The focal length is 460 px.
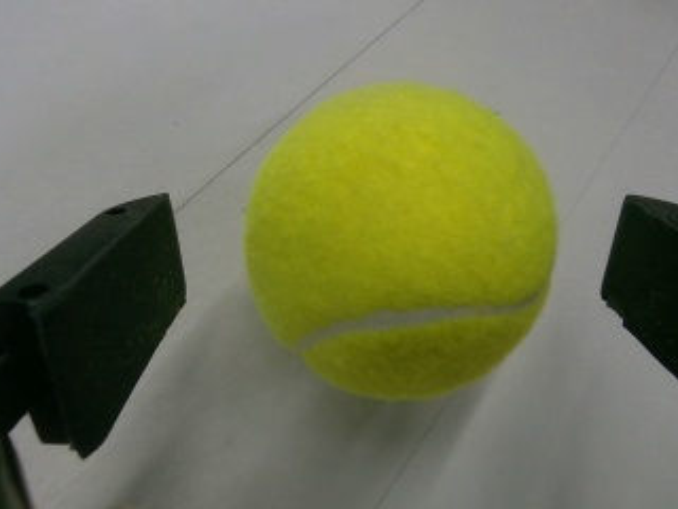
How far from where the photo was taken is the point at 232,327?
0.123 m

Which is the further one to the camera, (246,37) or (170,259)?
(246,37)

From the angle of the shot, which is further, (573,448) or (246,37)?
(246,37)

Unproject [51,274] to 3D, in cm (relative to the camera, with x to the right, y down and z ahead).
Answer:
(-4.0, 0.3, 6.6)

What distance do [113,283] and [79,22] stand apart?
0.122 m

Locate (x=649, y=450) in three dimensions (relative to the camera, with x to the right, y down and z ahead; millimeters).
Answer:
(90, 57, 127)

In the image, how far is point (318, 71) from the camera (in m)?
0.158

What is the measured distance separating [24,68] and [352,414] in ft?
0.460

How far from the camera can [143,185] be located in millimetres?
134

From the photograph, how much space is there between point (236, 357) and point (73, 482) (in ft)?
0.145

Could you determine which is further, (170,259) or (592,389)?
(592,389)

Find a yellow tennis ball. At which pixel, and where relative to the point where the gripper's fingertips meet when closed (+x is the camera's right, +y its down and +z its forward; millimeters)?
(401, 240), offset (-1, 2, -36)

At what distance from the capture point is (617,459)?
125 millimetres

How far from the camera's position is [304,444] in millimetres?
116

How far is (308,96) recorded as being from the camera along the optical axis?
0.504 feet

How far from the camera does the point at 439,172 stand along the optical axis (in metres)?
0.072

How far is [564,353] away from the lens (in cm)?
13.4

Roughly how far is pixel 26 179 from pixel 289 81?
82mm
